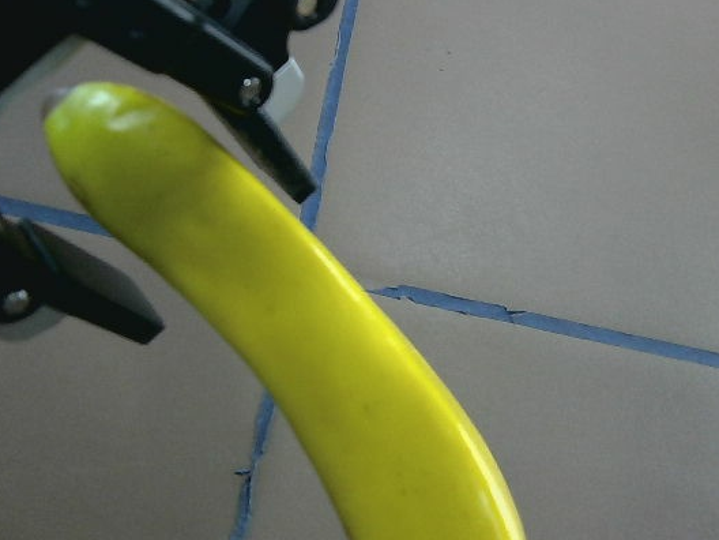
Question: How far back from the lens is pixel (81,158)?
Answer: 14.7 cm

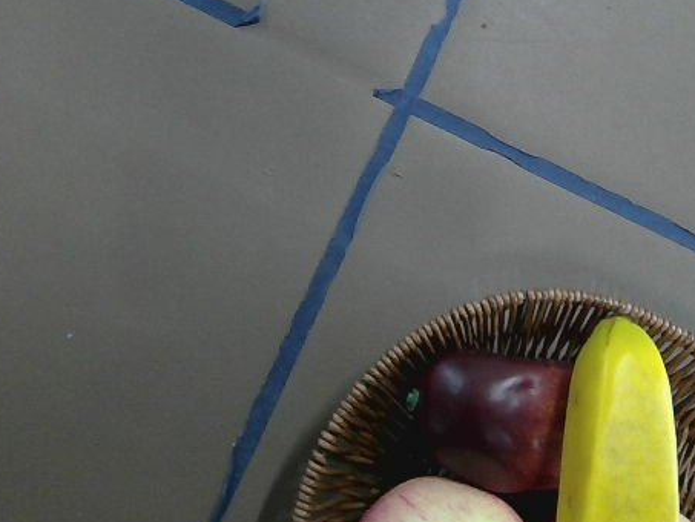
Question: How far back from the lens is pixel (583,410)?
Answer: 27.0 cm

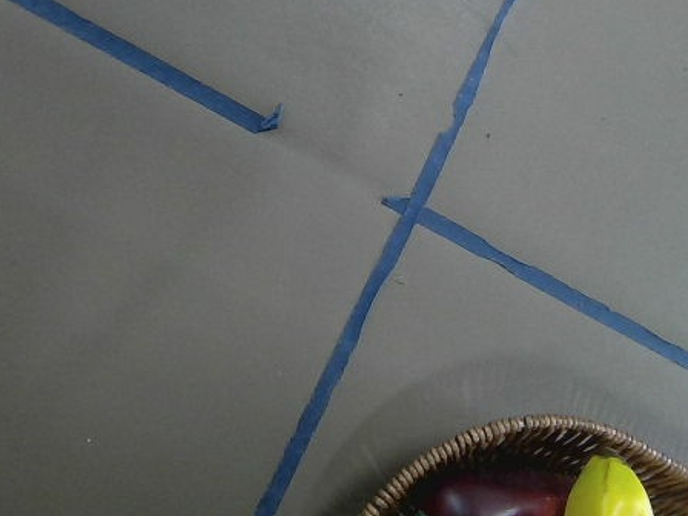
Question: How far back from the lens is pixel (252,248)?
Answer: 35.9 cm

